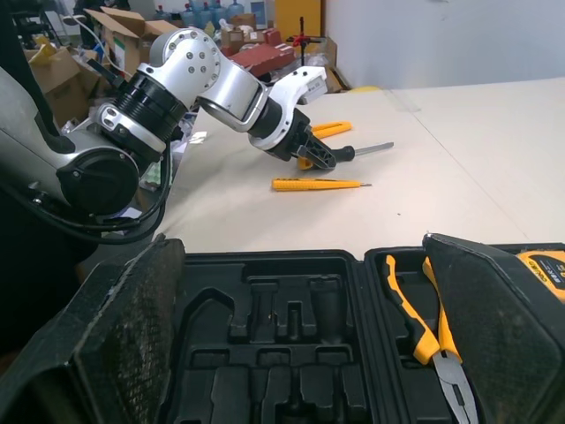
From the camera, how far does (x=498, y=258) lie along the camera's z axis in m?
0.071

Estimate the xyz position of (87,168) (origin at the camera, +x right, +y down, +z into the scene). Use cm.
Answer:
(-16.0, -3.7, 28.3)

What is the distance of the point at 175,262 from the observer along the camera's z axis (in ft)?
0.304

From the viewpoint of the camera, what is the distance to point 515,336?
62 mm

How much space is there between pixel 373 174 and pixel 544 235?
7.63 inches

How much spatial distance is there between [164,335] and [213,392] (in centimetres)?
16.3

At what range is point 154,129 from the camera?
32.6cm

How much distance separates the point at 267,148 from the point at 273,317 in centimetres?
21.4

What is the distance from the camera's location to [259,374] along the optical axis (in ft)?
0.758

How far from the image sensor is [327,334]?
0.249 meters

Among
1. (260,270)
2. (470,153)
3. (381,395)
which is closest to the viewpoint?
(381,395)

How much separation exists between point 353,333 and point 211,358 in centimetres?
10.4

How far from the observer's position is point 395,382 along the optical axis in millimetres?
211

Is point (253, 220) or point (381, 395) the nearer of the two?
point (381, 395)

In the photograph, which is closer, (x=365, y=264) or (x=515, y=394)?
(x=515, y=394)

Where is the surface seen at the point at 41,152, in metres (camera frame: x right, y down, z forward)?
(-0.189, -0.048, 0.271)

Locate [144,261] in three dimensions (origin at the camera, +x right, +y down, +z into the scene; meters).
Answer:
(-0.030, 0.010, 0.074)

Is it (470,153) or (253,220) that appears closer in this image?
(253,220)

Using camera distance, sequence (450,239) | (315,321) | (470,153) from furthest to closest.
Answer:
1. (470,153)
2. (315,321)
3. (450,239)

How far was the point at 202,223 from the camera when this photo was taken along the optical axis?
1.273 feet

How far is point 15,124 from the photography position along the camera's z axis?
256 mm

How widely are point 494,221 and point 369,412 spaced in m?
0.259

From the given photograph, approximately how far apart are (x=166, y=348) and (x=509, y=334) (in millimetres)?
72
